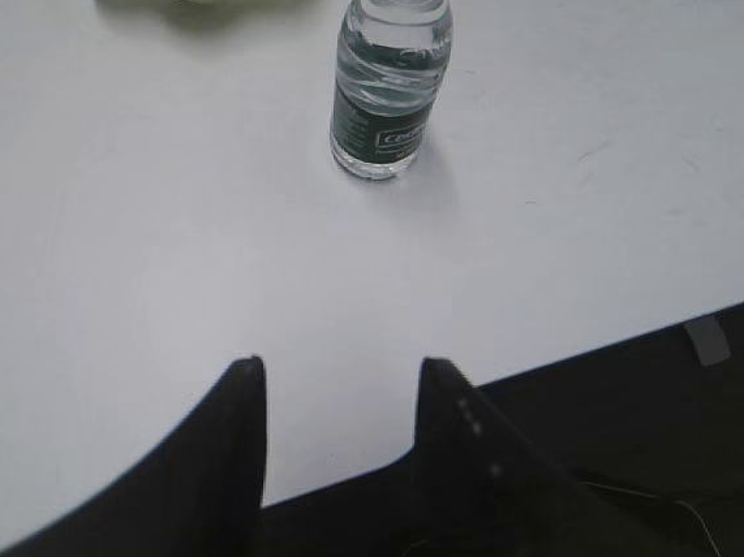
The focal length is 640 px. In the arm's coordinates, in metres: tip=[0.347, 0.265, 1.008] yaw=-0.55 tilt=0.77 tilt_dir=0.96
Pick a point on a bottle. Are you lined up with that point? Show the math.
Bottle: at (392, 68)
Where the gripper would land if lowered vertically: (306, 473)
Offset right in the picture ≈ 0.036 m
Offset up in the picture ≈ 0.182 m
Picture right, in the arm's axes = (cos(yaw), sin(yaw)) = (cos(-0.55), sin(-0.55)) = (0.853, -0.523)
Picture up, in the arm's axes = (-sin(yaw), cos(yaw)) = (0.523, 0.853)
Move = offset right × picture right + offset up × picture up = 0.036 × (0.853, -0.523) + 0.182 × (0.523, 0.853) = (0.126, 0.136) m
New position = tip + move = (0.347, 0.265) + (0.126, 0.136) = (0.473, 0.401) m
Length of the move = √(0.126² + 0.136²) = 0.185 m
Lined up (within 0.02 m)? 0.185 ≥ 0.02, so no
